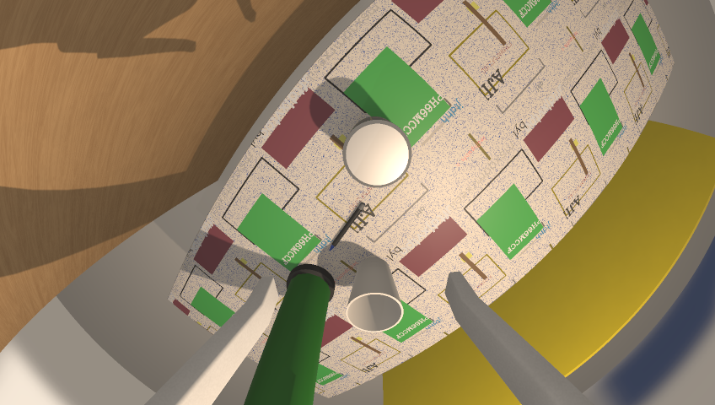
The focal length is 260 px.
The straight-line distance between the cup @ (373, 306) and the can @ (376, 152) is 0.266 m.
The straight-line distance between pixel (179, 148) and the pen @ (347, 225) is 0.503 m.
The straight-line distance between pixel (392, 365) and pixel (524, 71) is 0.685 m.
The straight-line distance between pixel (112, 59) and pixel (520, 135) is 0.611 m.
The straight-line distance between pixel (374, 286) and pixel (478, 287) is 0.248 m.
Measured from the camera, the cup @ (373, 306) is 0.407 m away.
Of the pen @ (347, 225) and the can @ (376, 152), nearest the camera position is the can.
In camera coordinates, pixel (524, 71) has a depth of 0.315 m.
